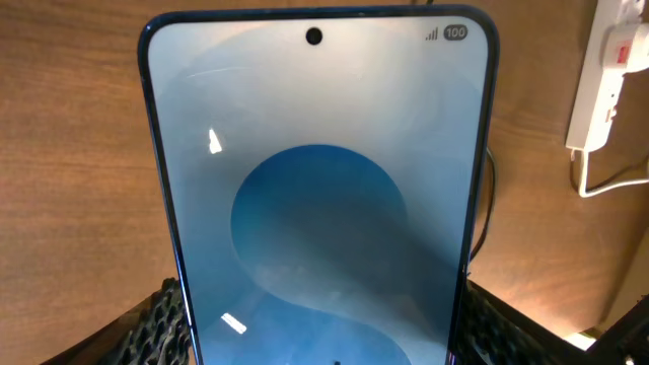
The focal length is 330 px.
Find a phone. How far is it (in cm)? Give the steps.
Pixel: (318, 105)
Opposite edges: (161, 185), (478, 185)
Span in pixels = 478 − 161 = 317 px
Real span ≈ 7.6 cm
Depth = focal length × real span ÷ span in pixels = 330 × 7.6 ÷ 317 = 7.9 cm
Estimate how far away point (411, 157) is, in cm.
7.7
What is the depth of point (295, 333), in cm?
9.2
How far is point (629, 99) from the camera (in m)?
0.494
